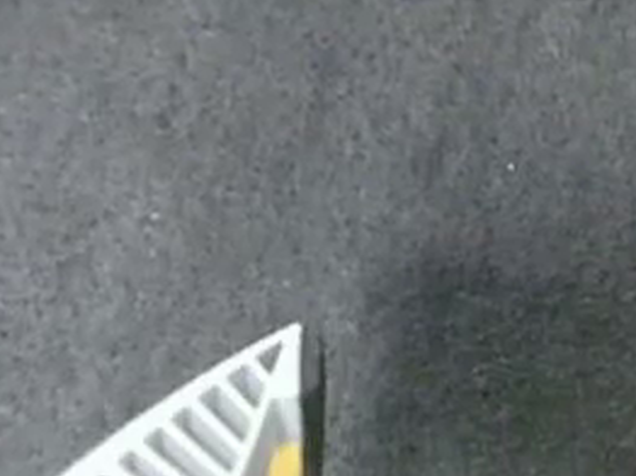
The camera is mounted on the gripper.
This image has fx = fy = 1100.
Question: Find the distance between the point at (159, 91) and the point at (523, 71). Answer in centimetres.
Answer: 4.6 cm.

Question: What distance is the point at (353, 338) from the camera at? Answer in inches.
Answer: 5.7 in.

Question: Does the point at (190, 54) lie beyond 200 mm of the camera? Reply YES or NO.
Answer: NO.

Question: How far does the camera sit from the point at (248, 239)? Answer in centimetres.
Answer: 14.3 cm.

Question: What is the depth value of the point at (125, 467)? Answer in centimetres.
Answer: 10.3 cm.

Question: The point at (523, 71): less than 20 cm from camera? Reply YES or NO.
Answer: YES.

